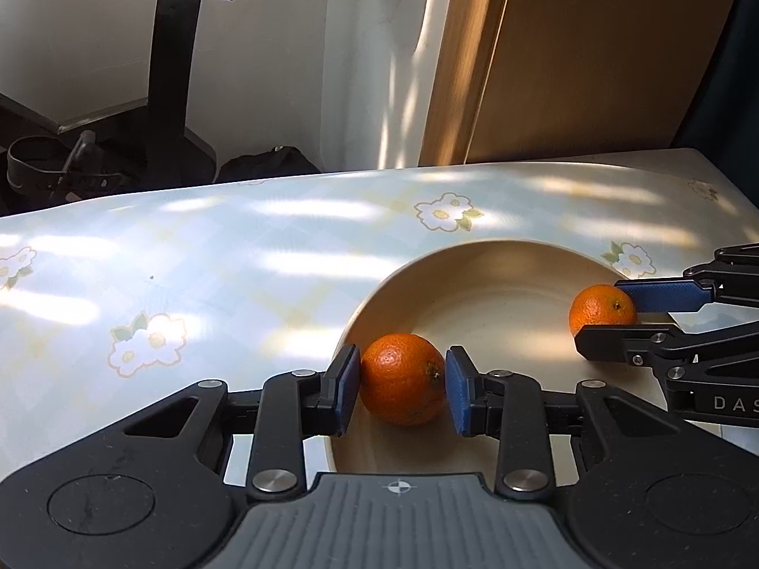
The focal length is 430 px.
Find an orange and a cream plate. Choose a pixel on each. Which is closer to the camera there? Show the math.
Orange: pixel (402, 378), depth ~ 14.6 cm
Cream plate: pixel (500, 277), depth ~ 23.3 cm
Depths: 14.6 < 23.3
Closer to the camera: orange
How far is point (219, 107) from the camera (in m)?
0.831
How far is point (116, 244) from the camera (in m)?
0.228
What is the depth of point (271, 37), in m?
0.765
